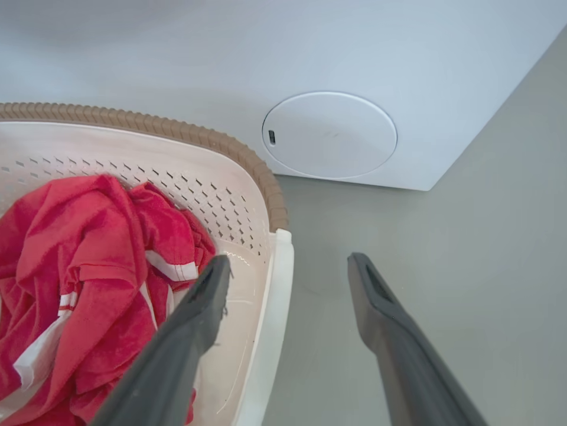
Taking 33 cm as the threshold, is the washing machine at (331, 76) beyond it from the camera? Answer: no
Is point (231, 118) or point (482, 170) the nearer one? Answer: point (231, 118)
At what distance from the camera does point (42, 258) appear (cm)? Answer: roughly 20.8 cm
Compute the depth of point (321, 263) in camera coordinates. Answer in cm. Answer: roughly 27.8 cm
how far away is point (306, 235) from the camera in this shot
Answer in cm. Answer: roughly 29.1 cm
